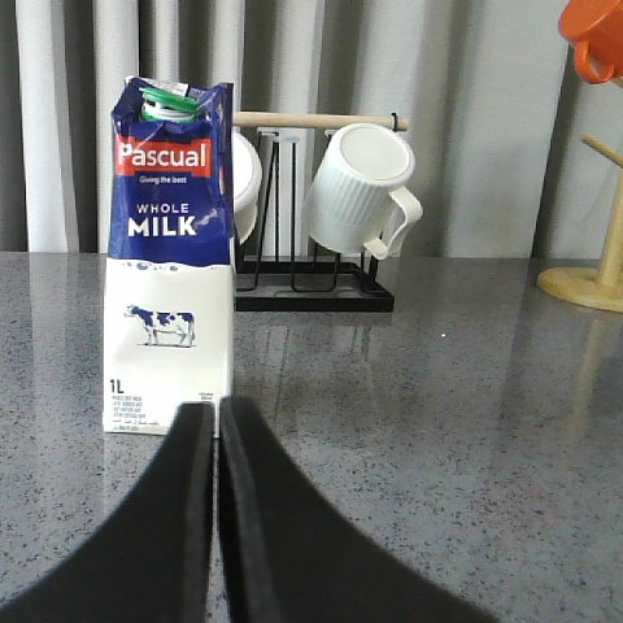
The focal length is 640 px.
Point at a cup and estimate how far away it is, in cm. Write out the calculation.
Position in the image: (352, 197)
Endpoints: (343, 252), (395, 133)
Size in the image = √((395 − 343)² + (252 − 133)²) = 130 px
Actual size ≈ 11.4 cm
Depth = focal length × actual size ÷ size in the image = 640 × 11.4 ÷ 130 = 56.1 cm
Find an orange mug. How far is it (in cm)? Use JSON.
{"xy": [604, 29], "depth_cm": 57.7}
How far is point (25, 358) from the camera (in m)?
0.473
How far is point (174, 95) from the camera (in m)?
0.333
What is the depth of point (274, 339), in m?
0.525
